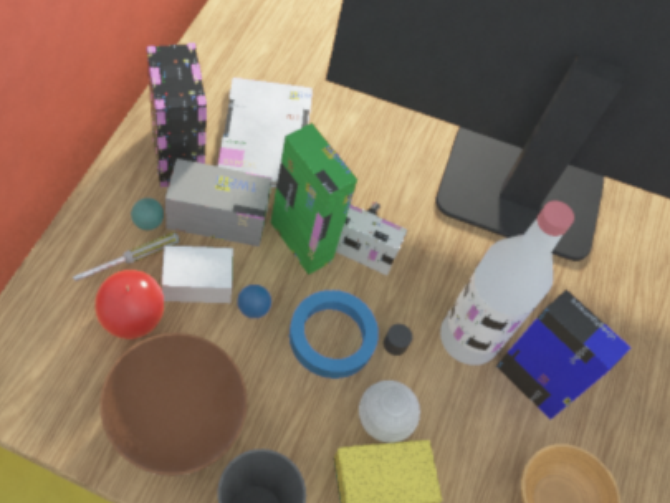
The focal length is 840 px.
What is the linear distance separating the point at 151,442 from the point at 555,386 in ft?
1.54

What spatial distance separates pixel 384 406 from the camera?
0.96 m

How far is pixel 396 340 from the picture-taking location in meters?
1.04

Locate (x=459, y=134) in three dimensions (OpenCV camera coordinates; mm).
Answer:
(179, -170, 1234)

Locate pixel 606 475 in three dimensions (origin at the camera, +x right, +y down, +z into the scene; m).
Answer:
(0.306, 0.253, 0.994)

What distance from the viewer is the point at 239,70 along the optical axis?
1246mm

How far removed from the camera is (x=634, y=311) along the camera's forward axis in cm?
114.5

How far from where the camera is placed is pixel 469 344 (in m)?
1.03

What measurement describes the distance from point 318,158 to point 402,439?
33.4 cm

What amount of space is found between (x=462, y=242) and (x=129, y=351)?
47.4 centimetres

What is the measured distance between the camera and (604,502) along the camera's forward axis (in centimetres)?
99.4

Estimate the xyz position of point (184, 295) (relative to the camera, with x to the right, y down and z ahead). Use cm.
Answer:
(-18.7, 5.4, 103.7)

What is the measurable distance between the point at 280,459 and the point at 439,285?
0.35m

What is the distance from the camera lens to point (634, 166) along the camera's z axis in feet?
3.59

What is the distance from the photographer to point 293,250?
1101 millimetres

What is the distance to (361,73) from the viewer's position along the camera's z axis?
110.7 centimetres
